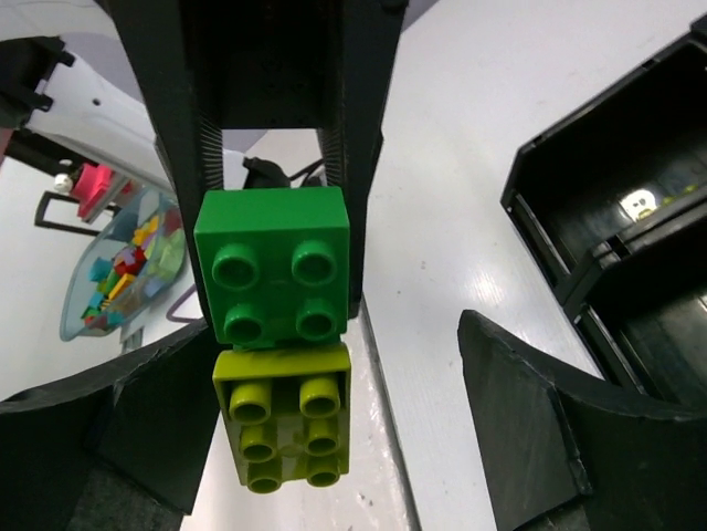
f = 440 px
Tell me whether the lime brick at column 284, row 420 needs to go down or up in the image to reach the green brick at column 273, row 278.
up
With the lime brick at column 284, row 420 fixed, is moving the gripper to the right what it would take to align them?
no
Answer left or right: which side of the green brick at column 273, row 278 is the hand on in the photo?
right
